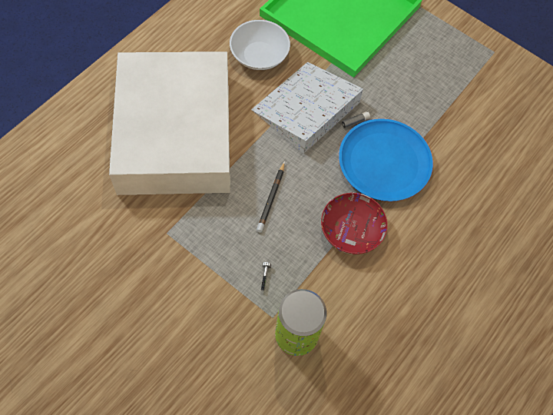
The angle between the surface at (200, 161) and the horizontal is 0 degrees.
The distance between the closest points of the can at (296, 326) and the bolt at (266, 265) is 2.0 in.
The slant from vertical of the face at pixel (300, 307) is 90 degrees.
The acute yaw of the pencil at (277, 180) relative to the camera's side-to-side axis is 72 degrees.
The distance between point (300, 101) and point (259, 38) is 6.5 in.
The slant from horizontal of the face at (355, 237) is 0 degrees.
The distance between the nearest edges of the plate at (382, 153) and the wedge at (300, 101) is 1.2 in.
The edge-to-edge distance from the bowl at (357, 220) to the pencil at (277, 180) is 3.4 in.
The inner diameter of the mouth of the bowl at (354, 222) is 4.1 in.
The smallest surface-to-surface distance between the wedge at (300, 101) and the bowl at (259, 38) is 1.2 in.
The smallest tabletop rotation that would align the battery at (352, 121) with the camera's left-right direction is 25 degrees.
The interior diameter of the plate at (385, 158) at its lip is 6.0 in.
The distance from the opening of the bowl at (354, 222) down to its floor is 1.1 in.
